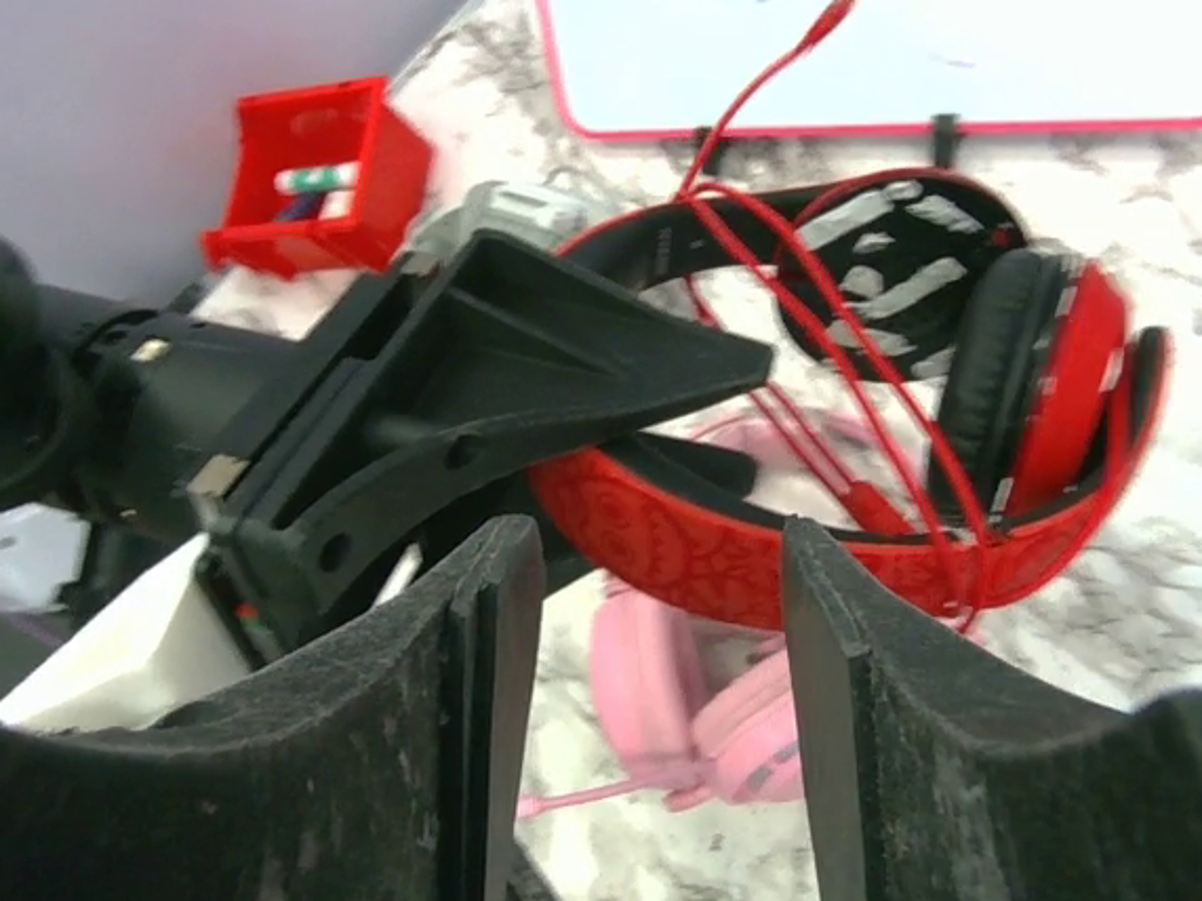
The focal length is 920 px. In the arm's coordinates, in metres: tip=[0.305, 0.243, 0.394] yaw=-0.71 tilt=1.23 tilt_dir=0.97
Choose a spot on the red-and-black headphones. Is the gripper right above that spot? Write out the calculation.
Red-and-black headphones: at (1055, 377)
Where the gripper would land: (756, 593)
Error right in the image ≈ 0.071 m
Error up in the image ≈ 0.051 m
Image right, in the arm's axes = (cos(yaw), sin(yaw)) = (cos(-0.71), sin(-0.71)) = (0.758, -0.652)
Image up, in the arm's axes = (-sin(yaw), cos(yaw)) = (0.652, 0.758)
Move = error right * image right + error up * image up = 0.071 * (0.758, -0.652) + 0.051 * (0.652, 0.758) = (0.087, -0.008) m
Goal = tip + move = (0.305, 0.243) + (0.087, -0.008) = (0.392, 0.235) m
Length of the move = sqrt(0.087^2 + (-0.008)^2) = 0.087 m
Lined up (within 0.02 m)? 0.087 >= 0.02, so no
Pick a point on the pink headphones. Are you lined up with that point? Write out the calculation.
Pink headphones: at (702, 746)
Where the gripper would land: (756, 593)
Error right in the image ≈ -0.087 m
Error up in the image ≈ -0.032 m
Image right, in the arm's axes = (cos(yaw), sin(yaw)) = (cos(-0.71), sin(-0.71)) = (0.758, -0.652)
Image up, in the arm's axes = (-sin(yaw), cos(yaw)) = (0.652, 0.758)
Move = error right * image right + error up * image up = -0.087 * (0.758, -0.652) + (-0.032) * (0.652, 0.758) = (-0.087, 0.032) m
Goal = tip + move = (0.305, 0.243) + (-0.087, 0.032) = (0.218, 0.275) m
Length of the move = sqrt((-0.087)^2 + 0.032^2) = 0.093 m
Lined up (within 0.02 m)? 0.093 >= 0.02, so no
